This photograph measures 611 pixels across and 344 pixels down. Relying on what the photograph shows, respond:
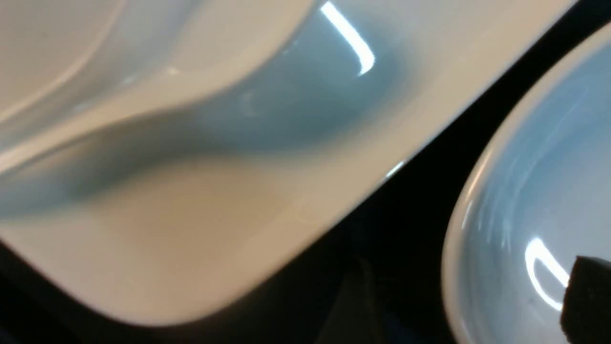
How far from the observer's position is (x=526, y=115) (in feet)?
0.382

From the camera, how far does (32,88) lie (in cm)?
12.7

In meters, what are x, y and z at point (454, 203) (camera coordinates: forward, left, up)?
(0.144, -0.047, -0.008)

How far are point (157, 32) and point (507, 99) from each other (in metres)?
0.107

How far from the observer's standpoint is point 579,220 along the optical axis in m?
0.143

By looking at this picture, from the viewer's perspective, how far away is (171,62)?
126mm

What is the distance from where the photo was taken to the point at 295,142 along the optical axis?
0.131m

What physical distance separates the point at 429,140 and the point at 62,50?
109 mm

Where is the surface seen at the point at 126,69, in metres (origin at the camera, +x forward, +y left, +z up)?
(0.126, 0.055, 0.032)

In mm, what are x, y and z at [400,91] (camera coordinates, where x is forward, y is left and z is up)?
(127, -25, 26)

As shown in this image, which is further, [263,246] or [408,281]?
[408,281]

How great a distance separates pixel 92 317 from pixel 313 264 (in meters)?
0.073

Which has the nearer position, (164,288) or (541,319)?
(164,288)

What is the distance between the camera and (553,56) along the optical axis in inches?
5.23

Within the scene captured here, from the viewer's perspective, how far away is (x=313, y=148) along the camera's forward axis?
13.0cm

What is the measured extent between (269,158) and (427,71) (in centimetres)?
5.3

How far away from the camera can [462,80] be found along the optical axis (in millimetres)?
123

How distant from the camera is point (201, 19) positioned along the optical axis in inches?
4.86

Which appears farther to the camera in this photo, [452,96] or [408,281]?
[408,281]

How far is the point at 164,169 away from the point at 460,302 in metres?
0.095

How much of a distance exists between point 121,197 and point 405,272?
9.3 centimetres
